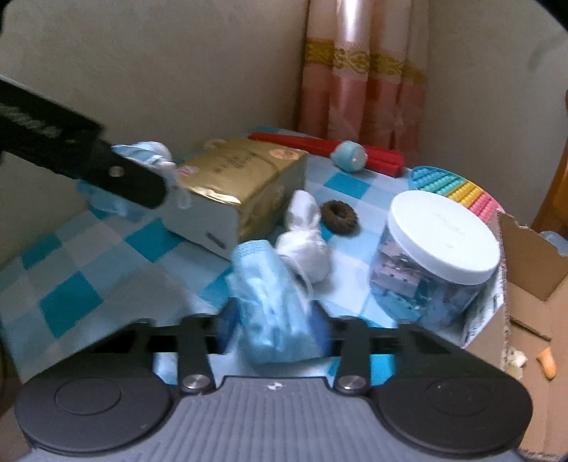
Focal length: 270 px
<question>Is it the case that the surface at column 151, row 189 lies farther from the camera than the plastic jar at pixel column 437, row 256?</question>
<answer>No.</answer>
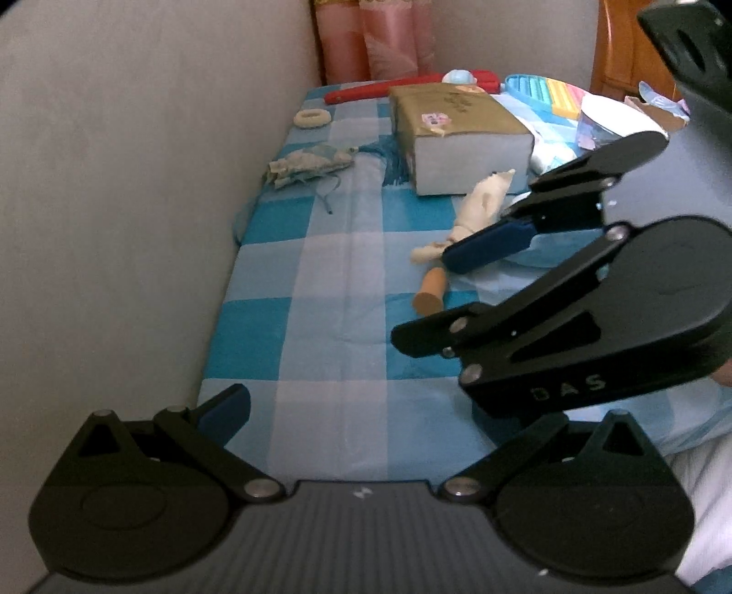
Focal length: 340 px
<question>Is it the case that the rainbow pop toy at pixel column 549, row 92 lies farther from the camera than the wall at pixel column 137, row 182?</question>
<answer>Yes.</answer>
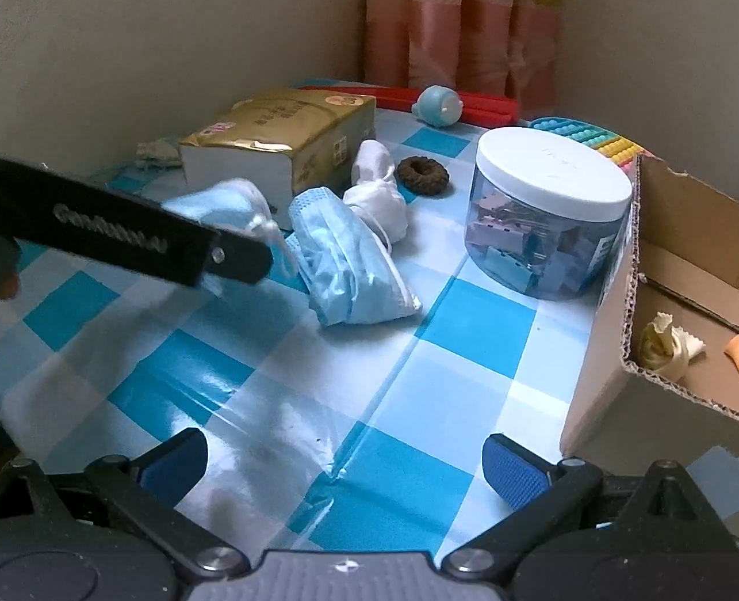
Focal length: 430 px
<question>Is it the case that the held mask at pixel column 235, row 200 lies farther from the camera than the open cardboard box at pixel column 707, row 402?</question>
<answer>Yes.</answer>
